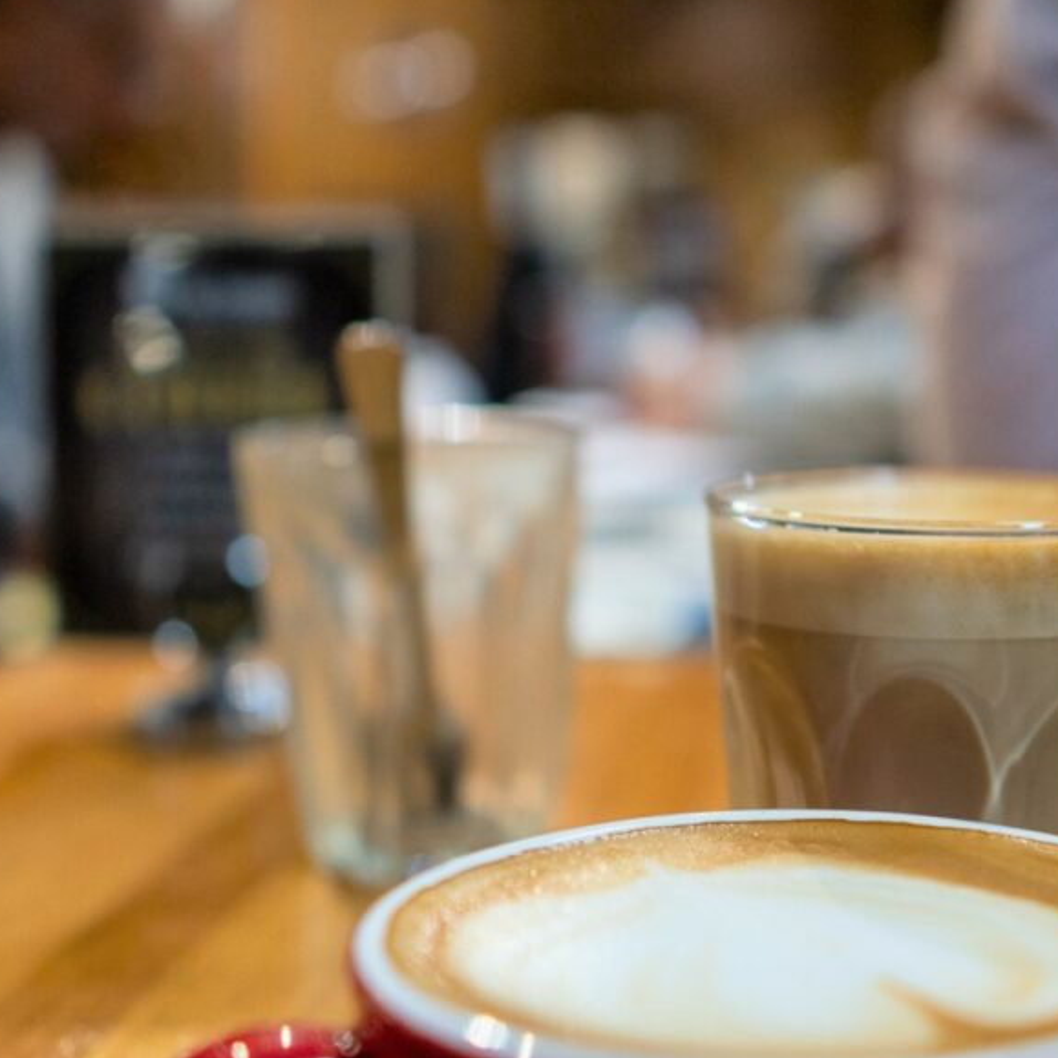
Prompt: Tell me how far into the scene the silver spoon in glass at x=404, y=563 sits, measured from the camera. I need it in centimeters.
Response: 57.0cm

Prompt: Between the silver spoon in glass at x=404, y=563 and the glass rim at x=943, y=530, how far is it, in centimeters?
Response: 17.6cm

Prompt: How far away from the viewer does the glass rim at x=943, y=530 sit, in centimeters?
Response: 42.6cm

